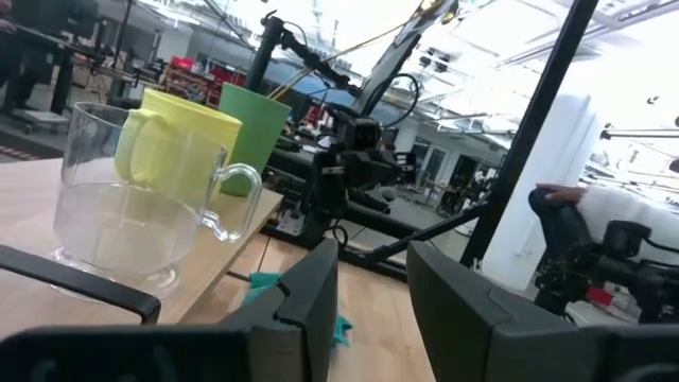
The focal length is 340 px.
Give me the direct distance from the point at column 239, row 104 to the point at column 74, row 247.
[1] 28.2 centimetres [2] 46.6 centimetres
[1]

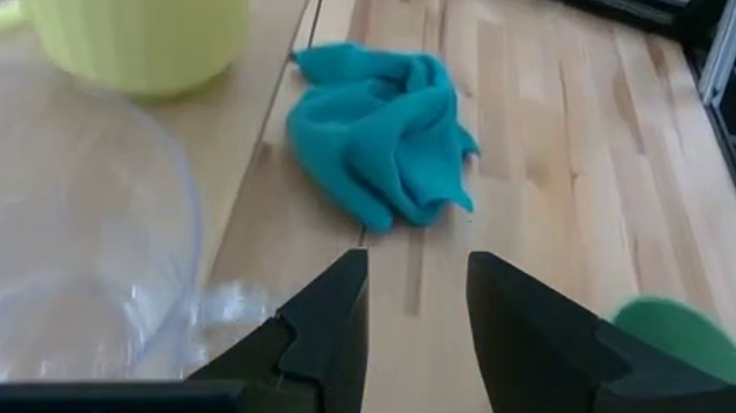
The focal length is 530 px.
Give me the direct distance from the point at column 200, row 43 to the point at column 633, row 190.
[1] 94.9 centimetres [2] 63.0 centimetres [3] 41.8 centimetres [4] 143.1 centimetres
[3]

